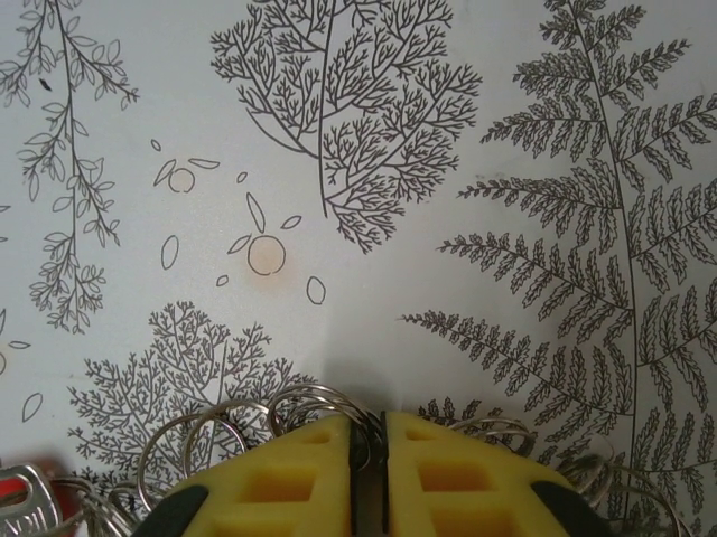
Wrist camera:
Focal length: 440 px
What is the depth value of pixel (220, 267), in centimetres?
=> 10.0 centimetres
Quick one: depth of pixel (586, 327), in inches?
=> 3.9 inches
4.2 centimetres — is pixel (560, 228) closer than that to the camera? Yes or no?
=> no
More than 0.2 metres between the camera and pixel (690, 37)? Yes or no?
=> no
